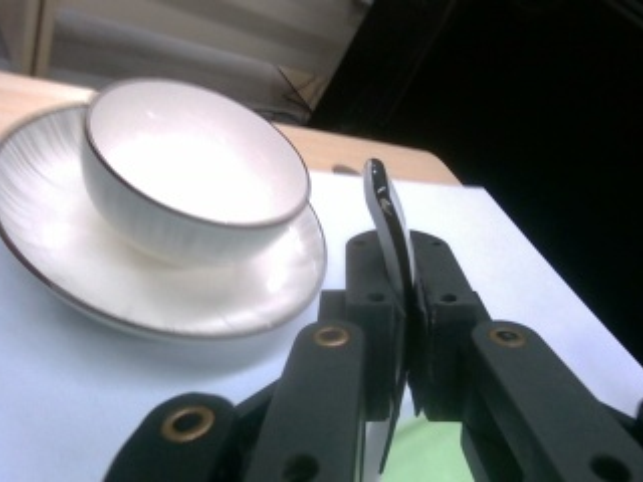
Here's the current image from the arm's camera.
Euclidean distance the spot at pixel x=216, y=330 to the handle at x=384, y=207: 157mm.
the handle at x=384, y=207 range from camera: 87mm.
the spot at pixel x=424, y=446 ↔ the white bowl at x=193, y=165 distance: 212mm.
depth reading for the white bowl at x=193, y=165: 250mm.
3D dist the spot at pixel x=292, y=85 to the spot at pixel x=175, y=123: 2040mm.
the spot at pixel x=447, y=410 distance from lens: 78mm.
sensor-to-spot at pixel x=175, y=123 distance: 258mm.
